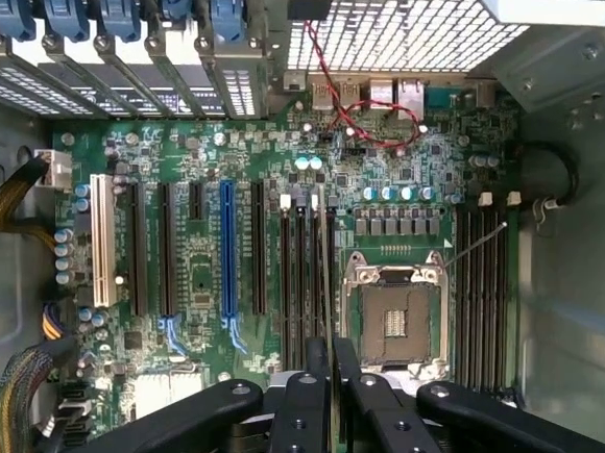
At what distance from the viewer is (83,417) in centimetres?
27.6

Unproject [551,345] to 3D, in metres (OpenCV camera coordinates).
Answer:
(0.163, 0.078, 0.267)

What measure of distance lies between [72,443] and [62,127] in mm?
213

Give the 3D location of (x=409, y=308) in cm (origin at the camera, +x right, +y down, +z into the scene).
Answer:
(7.6, 5.9, 29.2)

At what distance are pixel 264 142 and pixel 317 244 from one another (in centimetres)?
7.9

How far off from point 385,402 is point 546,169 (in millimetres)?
237

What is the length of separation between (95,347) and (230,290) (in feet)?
0.336

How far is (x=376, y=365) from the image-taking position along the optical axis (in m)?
0.290

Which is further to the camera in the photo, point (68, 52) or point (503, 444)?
point (68, 52)

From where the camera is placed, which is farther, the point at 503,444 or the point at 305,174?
the point at 305,174

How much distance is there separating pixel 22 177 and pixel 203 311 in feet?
0.447

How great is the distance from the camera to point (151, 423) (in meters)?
0.086

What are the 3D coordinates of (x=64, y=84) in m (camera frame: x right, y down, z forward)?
(-0.121, -0.072, 0.206)

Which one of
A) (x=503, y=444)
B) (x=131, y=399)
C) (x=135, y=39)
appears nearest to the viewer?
(x=503, y=444)

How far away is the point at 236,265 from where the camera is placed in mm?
282

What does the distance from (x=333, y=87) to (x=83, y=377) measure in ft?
0.843

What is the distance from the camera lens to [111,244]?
0.881 feet

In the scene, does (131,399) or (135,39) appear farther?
(131,399)

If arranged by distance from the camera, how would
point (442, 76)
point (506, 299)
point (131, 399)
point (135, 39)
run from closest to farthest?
point (135, 39) < point (442, 76) < point (131, 399) < point (506, 299)

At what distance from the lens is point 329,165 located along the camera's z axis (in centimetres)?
28.7

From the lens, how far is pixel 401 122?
287 millimetres

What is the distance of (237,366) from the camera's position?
28.6 cm

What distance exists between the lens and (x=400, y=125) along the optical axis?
0.288m
